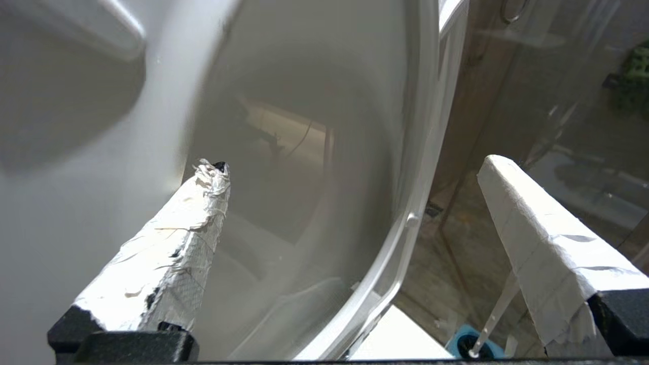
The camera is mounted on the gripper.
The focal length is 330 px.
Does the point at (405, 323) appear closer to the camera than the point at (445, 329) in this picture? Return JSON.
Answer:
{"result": true}
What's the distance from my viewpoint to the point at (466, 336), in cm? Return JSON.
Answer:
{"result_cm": 70.2}
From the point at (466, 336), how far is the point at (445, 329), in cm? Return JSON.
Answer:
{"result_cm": 7.2}
